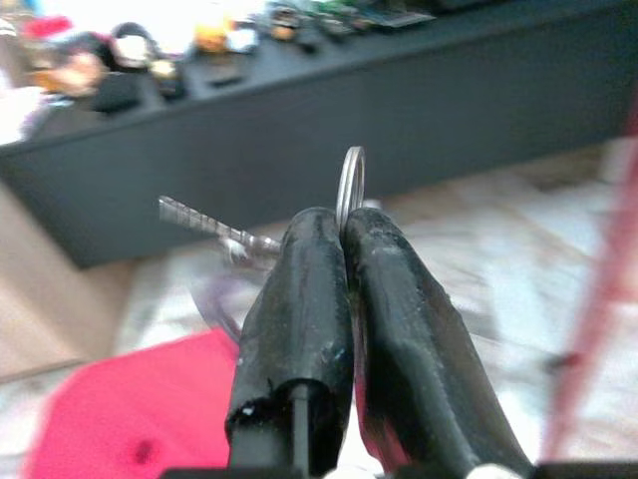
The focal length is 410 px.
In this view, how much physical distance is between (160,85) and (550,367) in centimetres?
101.3

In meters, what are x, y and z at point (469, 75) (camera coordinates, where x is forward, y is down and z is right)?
(0.846, -0.340, 0.323)

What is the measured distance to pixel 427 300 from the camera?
0.202ft

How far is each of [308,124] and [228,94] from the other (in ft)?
0.578

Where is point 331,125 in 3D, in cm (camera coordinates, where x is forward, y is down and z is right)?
(87.4, -24.0, 3.1)

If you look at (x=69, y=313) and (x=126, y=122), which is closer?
(x=126, y=122)

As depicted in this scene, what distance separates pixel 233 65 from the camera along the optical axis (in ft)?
2.850

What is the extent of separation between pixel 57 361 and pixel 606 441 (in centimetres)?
118.8

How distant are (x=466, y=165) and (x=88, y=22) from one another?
103.5 centimetres

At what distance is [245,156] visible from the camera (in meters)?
0.890

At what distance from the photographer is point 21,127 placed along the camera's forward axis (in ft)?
2.687

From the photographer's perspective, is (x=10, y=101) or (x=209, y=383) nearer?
(x=209, y=383)

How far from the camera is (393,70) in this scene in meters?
0.822

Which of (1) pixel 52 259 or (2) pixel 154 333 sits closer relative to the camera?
(1) pixel 52 259

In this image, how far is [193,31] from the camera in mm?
1000

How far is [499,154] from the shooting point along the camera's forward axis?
0.981 m

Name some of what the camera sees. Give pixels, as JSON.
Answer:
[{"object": "key ring", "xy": [351, 182]}]

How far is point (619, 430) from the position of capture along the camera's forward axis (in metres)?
0.735
